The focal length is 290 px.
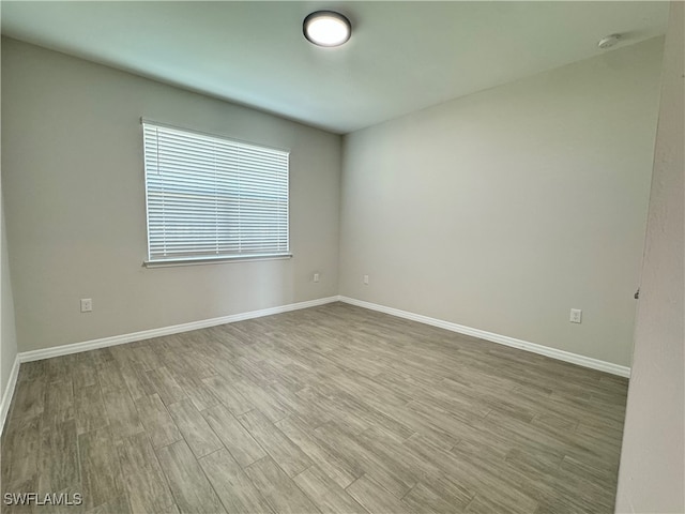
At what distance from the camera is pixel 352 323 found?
3564 mm

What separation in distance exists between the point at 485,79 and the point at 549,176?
1087mm

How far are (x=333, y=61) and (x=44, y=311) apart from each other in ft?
10.5

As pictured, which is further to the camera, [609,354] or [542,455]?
[609,354]

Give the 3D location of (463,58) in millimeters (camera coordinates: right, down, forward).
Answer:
(1001, -1636, 2402)

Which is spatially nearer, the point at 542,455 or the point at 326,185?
the point at 542,455

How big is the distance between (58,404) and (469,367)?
9.54ft

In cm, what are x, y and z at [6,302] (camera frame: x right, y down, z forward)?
(-240, 33, 209)

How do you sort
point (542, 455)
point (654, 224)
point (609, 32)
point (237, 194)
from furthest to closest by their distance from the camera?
point (237, 194) > point (609, 32) > point (542, 455) > point (654, 224)

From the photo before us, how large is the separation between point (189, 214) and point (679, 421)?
3577 mm

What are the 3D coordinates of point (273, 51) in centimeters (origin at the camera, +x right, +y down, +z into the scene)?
(-55, -164, 233)

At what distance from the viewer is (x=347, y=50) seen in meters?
2.31

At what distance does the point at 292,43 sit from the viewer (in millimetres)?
2227

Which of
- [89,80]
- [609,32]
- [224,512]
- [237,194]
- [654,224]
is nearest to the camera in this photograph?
[654,224]

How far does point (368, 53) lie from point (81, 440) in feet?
10.3

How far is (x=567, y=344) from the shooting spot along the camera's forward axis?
8.50ft

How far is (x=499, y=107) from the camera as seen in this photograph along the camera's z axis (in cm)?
288

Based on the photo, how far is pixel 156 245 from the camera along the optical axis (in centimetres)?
298

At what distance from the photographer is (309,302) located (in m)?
4.35

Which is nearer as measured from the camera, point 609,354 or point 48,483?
point 48,483

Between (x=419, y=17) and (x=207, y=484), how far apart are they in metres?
2.90

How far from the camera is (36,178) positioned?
2.36 metres

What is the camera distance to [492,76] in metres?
2.70
